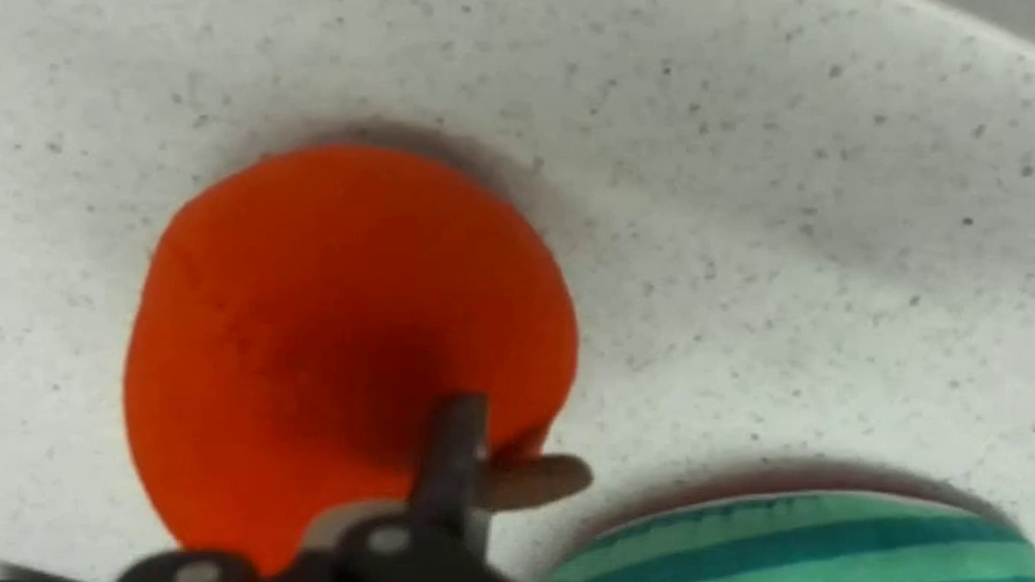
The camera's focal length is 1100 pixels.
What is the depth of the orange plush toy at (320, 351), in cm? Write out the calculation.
Physical size ~ 7.8 cm
Edges: (124, 403), (567, 288)
Size in pixels = sqrt((567 - 124)**2 + (403 - 288)**2) = 458 px
Distance from the camera = focal length * physical size / size in pixels = 1100 * 7.8 / 458 = 18.7 cm
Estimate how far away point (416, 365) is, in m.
0.178
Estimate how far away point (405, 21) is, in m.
0.194
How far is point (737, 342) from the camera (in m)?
0.231
